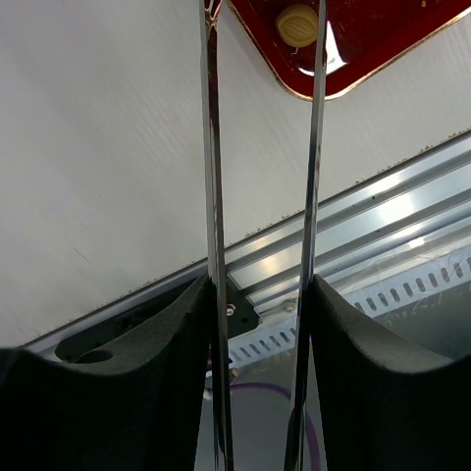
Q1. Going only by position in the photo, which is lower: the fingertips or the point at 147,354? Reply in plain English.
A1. The point at 147,354 is lower in the photo.

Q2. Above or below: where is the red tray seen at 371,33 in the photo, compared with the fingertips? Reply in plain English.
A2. The red tray seen at 371,33 appears above the fingertips in the photo.

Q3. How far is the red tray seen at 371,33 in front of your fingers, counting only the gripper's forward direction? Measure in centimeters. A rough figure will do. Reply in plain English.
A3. The approach-axis offset between the TCP and the red tray seen at 371,33 is 15cm.

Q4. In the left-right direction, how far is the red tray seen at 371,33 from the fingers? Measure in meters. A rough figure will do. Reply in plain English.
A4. The lateral shift required before the jaws line up with the red tray seen at 371,33 is 0.06m right.

